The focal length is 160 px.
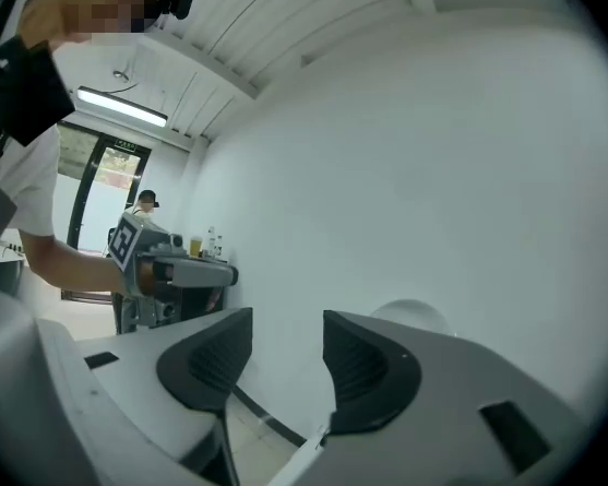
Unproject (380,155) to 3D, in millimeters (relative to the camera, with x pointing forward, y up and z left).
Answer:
(610, 359, -327)

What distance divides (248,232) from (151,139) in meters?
2.625

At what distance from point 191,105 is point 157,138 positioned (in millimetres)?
871

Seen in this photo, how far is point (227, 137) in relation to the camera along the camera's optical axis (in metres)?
1.670

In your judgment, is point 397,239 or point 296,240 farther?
point 296,240

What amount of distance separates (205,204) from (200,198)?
0.293 meters

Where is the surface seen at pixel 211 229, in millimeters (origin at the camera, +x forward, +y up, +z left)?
(1089, 89, 676)

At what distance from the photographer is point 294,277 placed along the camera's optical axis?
0.807 metres

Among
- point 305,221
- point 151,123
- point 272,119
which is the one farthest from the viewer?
point 151,123

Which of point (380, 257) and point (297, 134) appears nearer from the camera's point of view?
point (380, 257)

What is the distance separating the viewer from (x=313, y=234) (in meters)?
0.770

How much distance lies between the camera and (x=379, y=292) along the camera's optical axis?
56.6 cm

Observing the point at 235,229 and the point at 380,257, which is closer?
the point at 380,257

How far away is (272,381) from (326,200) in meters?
1.045

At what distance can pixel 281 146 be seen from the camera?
1.011 metres

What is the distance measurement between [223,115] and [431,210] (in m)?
2.582

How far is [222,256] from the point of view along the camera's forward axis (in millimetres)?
1280

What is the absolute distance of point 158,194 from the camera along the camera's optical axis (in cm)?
192.4

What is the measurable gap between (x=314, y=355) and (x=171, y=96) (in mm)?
2976

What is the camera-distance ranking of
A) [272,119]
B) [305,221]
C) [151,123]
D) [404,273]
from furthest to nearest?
[151,123] → [272,119] → [305,221] → [404,273]

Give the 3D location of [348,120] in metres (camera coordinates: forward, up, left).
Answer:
(0.712, 0.622, -0.243)

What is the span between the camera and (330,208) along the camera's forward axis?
0.734 metres

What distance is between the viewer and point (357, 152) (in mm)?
675
